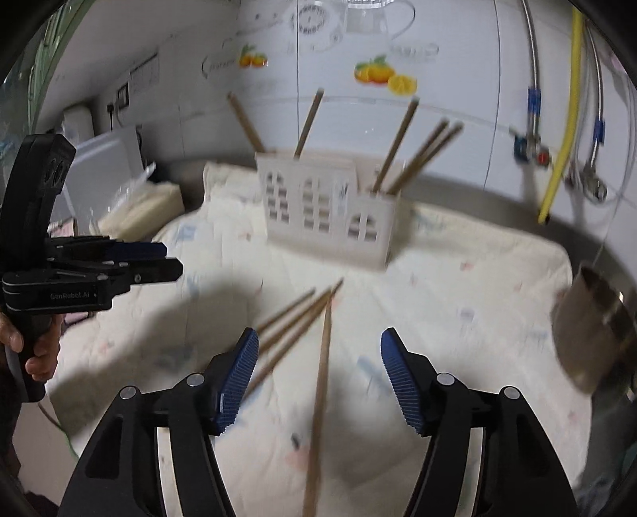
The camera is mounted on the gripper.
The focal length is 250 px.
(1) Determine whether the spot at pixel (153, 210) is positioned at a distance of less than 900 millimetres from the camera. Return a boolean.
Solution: True
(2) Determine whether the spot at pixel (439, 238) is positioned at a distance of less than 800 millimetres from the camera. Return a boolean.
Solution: True
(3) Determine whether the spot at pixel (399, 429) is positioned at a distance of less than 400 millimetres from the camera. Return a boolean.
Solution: True
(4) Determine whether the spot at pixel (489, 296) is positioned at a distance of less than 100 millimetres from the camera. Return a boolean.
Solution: False
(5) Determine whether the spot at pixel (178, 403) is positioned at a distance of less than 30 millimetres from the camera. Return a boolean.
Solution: False
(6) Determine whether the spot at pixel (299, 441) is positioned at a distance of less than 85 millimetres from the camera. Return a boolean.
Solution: False
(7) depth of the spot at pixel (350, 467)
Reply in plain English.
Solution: Somewhere near 140 millimetres.
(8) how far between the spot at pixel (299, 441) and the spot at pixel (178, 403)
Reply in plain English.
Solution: ~139 millimetres
